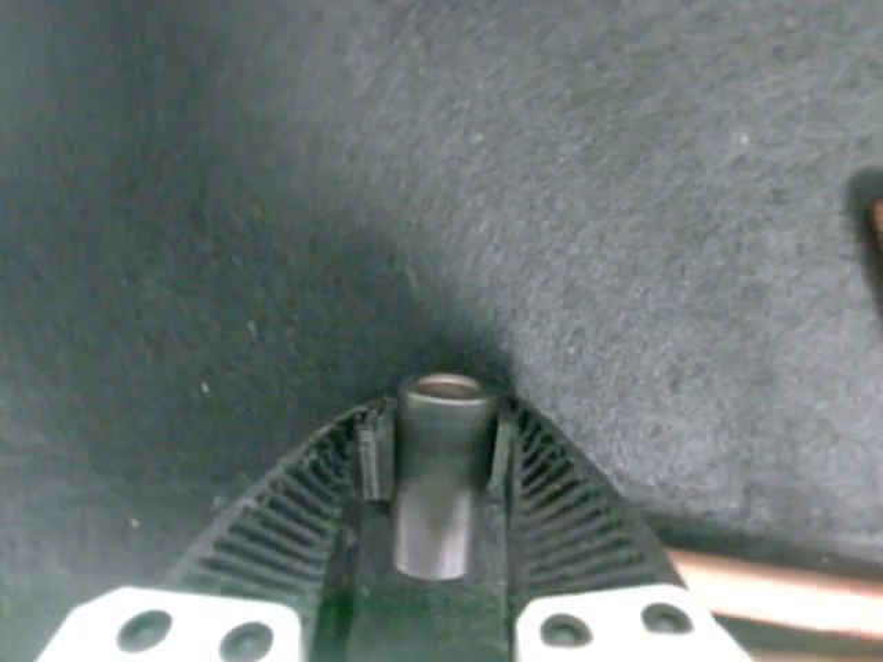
Q1. depth of the black counter @ <278, 166>
I need it in cm.
A1. 13.8

Q2. For my lab report, what is the width of the dark sleeve @ <439, 515>, in cm?
A2. 1.9

Q3. Taking depth into account, what's the distance between the copper bolt @ <773, 586> and the dark sleeve @ <439, 515>, in cm?
A3. 7.8

Q4. How long is the dark sleeve @ <439, 515>, measured along its longest visible side, in cm?
A4. 4.2

